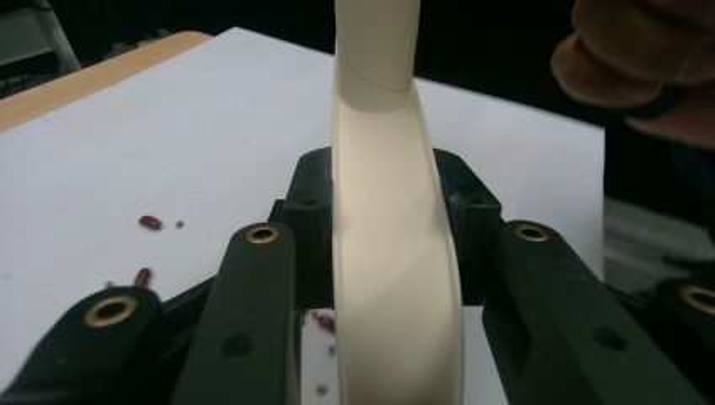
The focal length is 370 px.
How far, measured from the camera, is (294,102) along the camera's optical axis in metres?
0.397

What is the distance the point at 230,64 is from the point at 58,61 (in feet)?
5.112

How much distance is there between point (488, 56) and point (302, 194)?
0.589 m

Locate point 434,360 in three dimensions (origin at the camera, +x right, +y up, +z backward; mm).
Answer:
(16, -32, -73)

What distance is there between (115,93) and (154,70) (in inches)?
2.46

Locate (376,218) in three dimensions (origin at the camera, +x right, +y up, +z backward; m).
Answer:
(0.005, -0.004, -0.087)

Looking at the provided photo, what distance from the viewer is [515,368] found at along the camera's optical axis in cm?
7.1

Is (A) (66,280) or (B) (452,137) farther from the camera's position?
(B) (452,137)

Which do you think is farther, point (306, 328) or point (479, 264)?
point (306, 328)

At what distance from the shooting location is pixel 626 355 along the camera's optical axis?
0.050 metres

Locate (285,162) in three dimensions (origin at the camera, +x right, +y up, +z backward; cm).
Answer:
(-6.1, 3.4, -32.1)

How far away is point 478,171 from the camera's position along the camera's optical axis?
0.334 metres

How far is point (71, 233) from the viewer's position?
0.249m

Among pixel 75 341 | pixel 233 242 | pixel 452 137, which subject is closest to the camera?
pixel 75 341

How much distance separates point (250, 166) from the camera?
314mm

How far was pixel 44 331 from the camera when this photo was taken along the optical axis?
20.0 cm

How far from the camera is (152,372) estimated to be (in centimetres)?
5.8

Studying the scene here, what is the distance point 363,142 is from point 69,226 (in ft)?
0.833

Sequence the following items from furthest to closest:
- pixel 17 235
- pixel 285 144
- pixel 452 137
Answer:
pixel 452 137
pixel 285 144
pixel 17 235

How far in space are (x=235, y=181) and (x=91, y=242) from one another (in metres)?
0.106

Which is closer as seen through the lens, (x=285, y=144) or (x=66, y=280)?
(x=66, y=280)

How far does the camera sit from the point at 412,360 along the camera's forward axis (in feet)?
0.238

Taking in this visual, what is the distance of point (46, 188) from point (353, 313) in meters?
0.314
